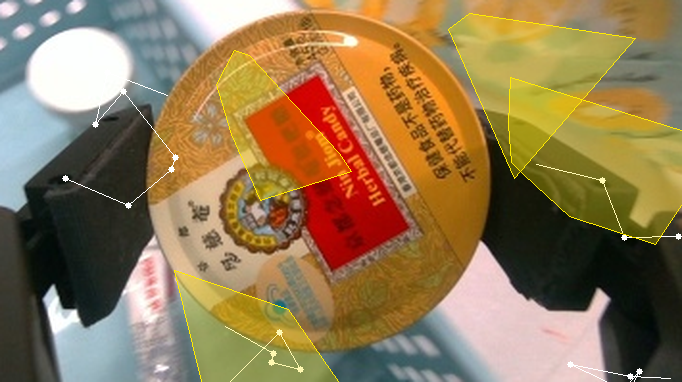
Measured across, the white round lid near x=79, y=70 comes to 4cm.
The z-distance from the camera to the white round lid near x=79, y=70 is 17cm.
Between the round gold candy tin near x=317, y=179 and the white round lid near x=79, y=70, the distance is 14cm.
